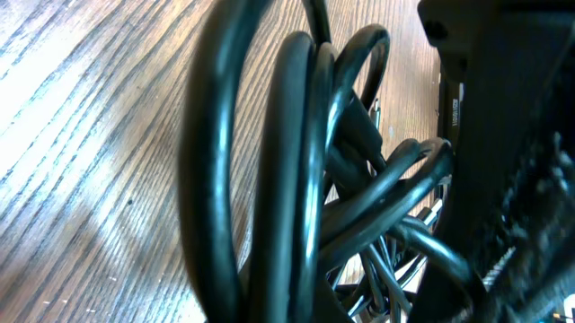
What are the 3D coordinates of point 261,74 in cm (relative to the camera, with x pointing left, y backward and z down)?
(1.8, -19.5, -5.8)

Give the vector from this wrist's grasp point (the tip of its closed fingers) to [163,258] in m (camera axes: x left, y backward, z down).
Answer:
(0.057, -0.041, 0.012)

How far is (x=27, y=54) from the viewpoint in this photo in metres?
0.113

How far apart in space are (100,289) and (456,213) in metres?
0.132

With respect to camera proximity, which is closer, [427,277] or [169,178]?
[427,277]

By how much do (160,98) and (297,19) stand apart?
13.6 cm

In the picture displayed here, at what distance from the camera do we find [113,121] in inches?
5.13

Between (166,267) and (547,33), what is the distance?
0.154 meters

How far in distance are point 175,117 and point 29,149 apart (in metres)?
0.060

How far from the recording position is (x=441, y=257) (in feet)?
0.212

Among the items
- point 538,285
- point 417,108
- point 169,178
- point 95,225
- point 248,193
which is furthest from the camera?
point 417,108

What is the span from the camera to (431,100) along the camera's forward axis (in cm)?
39.3

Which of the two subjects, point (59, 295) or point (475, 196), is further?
point (59, 295)

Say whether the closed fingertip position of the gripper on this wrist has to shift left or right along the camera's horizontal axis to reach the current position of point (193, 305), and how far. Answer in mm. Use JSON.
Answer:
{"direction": "left", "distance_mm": 45}

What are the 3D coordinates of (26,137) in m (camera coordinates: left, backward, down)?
(0.099, -0.109, -0.009)

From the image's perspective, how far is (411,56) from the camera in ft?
1.213

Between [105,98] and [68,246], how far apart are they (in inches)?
2.52

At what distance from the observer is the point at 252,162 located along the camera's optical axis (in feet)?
0.589

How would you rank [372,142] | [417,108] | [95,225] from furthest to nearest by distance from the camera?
[417,108], [95,225], [372,142]

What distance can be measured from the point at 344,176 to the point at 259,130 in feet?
0.358

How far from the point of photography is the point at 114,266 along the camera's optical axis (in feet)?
0.401

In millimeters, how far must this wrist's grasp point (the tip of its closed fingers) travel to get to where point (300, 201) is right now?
45

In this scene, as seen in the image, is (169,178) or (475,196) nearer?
(475,196)

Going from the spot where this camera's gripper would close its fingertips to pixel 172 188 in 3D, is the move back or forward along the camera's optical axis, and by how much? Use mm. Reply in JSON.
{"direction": "forward", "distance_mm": 48}

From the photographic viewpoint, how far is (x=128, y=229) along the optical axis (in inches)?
5.03

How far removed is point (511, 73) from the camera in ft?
0.199

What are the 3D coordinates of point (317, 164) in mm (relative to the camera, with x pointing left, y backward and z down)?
(-6, -61, 0)
